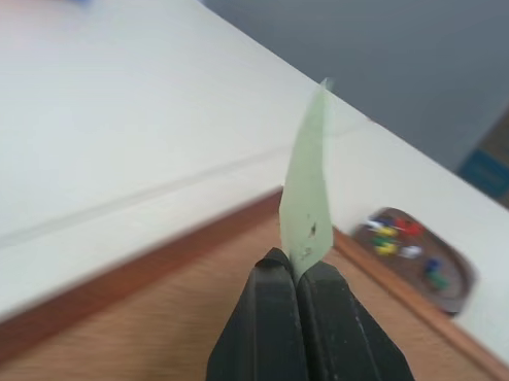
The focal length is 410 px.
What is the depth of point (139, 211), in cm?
23.1
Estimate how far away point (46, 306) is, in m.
0.16
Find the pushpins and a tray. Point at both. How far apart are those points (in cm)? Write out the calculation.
Pushpins: pixel (388, 232), depth: about 29.5 cm
Tray: pixel (420, 262), depth: about 27.9 cm
Offset in the image plane: about 2.7 cm
Depth offset = 29.5 - 27.9 = 1.6 cm
Straight-line distance = sqrt(offset in the image plane^2 + depth offset^2) = sqrt(2.7^2 + 1.6^2) = 3.1 cm
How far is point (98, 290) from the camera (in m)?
0.18
